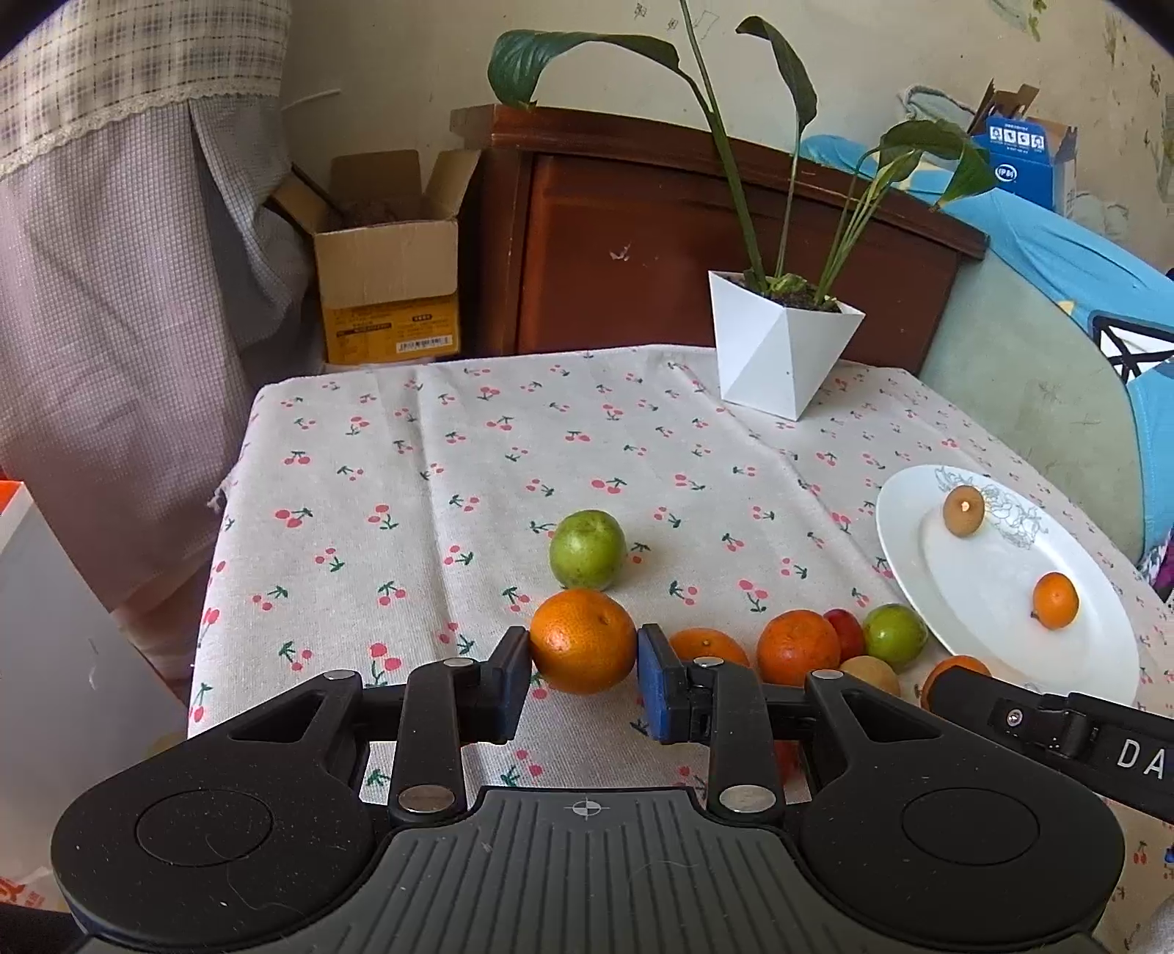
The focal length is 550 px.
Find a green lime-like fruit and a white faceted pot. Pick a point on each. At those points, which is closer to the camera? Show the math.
Green lime-like fruit: pixel (588, 548), depth ≈ 19.7 cm
White faceted pot: pixel (776, 352), depth ≈ 32.8 cm
Comparison: 19.7 < 32.8
Closer to the camera: green lime-like fruit
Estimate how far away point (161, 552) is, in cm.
36.5
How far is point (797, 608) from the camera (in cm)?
22.2
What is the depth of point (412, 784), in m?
0.063
